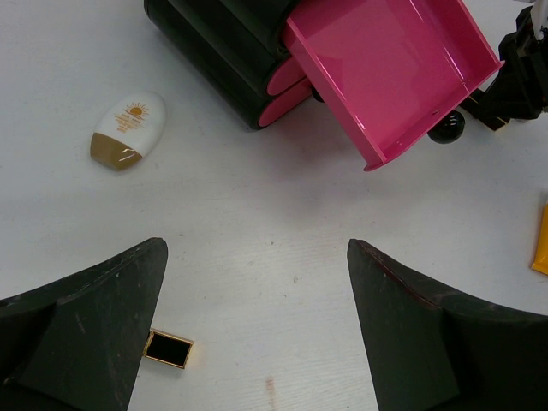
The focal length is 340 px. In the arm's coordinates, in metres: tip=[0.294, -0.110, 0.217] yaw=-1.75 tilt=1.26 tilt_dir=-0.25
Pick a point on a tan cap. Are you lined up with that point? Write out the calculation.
Tan cap: at (115, 152)
Where the gripper would land, going straight down: (225, 296)
Error right in the image ≈ -0.119 m
Error up in the image ≈ 0.136 m
Image right, in the arm's axes = (cos(yaw), sin(yaw)) = (cos(-1.75), sin(-1.75)) = (-0.178, -0.984)
Image up, in the arm's axes = (-sin(yaw), cos(yaw)) = (0.984, -0.178)
Move = error right × image right + error up × image up = -0.119 × (-0.178, -0.984) + 0.136 × (0.984, -0.178) = (0.155, 0.093) m
Target = tip + move = (0.294, -0.110) + (0.155, 0.093) = (0.449, -0.017) m
Length of the move = √(0.155² + 0.093²) = 0.181 m
Lined up (within 0.02 m)? 0.181 ≥ 0.02, so no
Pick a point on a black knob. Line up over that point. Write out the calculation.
Black knob: at (446, 128)
Where the gripper would land, going straight down: (225, 296)
Error right in the image ≈ 0.176 m
Error up in the image ≈ 0.130 m
Image right, in the arm's axes = (cos(yaw), sin(yaw)) = (cos(-1.75), sin(-1.75)) = (-0.178, -0.984)
Image up, in the arm's axes = (-sin(yaw), cos(yaw)) = (0.984, -0.178)
Move = error right × image right + error up × image up = 0.176 × (-0.178, -0.984) + 0.130 × (0.984, -0.178) = (0.097, -0.196) m
Target = tip + move = (0.294, -0.110) + (0.097, -0.196) = (0.391, -0.306) m
Length of the move = √(0.097² + (-0.196)²) = 0.219 m
Lined up before moving (within 0.02 m)? 0.219 ≥ 0.02, so no
